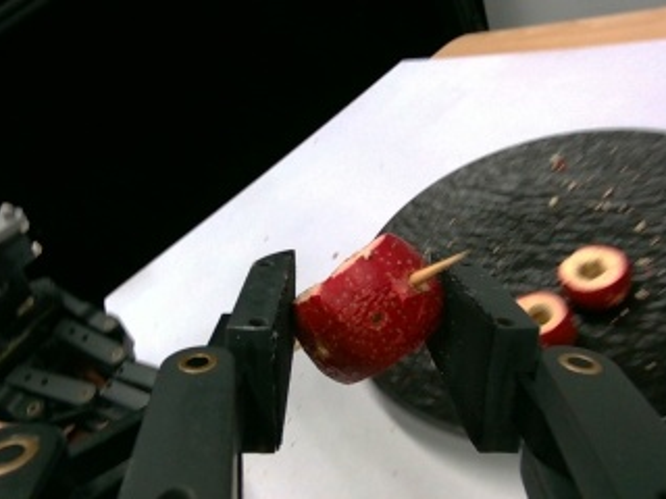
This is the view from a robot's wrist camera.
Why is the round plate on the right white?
The round plate isn't white; it is black.

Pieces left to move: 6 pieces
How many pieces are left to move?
6 pieces

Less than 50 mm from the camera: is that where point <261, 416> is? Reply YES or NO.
NO

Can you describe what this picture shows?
A dark gripper holds a red, apple-like piece with a wooden stick through it over a white surface, beside a round black plate with two smaller red pieces and some crumbs on it.

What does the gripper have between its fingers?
It is holding a red, apple-like piece with a pointed wooden stick poking out of it.

